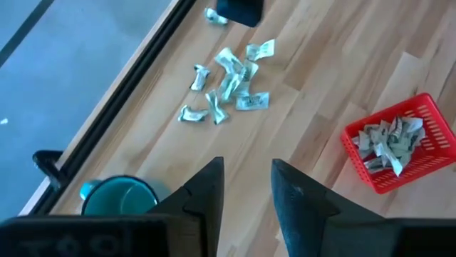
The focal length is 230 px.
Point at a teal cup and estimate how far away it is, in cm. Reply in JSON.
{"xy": [121, 195], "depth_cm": 39.0}
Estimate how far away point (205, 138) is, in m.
0.425
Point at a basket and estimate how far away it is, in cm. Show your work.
Location: (434, 154)
Edges: (385, 109), (415, 179)
Size in the image = √((415 − 385)² + (179 − 109)²) = 76 px
True size ≈ 11.6 cm
Depth = focal length × true size / size in the image = 230 × 11.6 / 76 = 35.1 cm
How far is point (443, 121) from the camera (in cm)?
36.1
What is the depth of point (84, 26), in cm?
144.5
